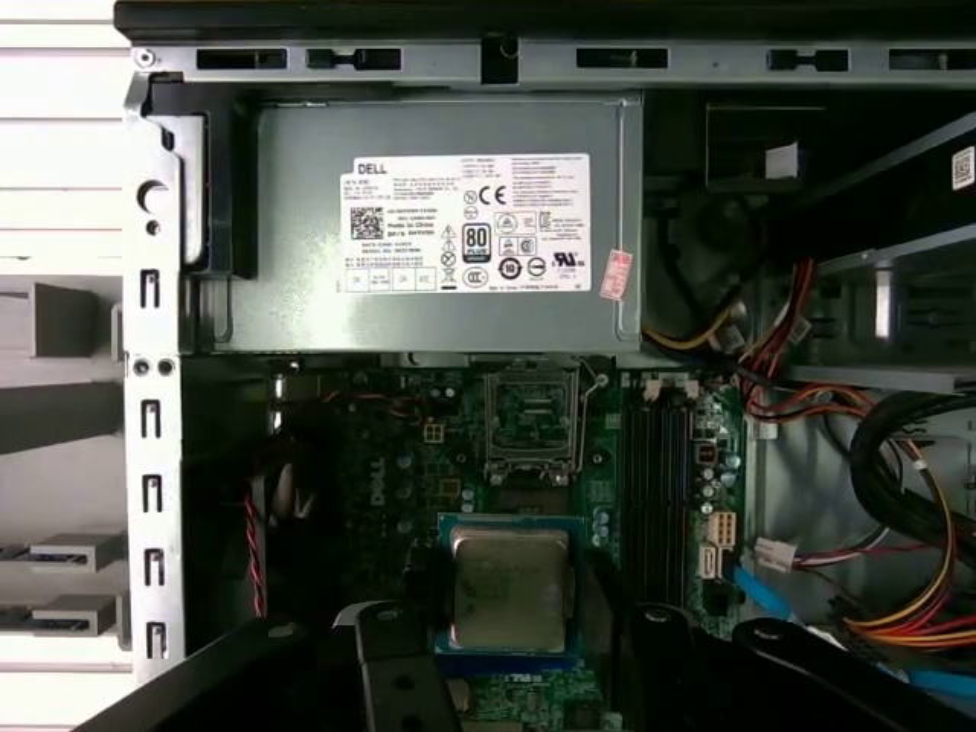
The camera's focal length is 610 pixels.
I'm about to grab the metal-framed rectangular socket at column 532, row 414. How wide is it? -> approximately 50 mm
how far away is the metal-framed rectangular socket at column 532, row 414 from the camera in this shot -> approximately 331 mm
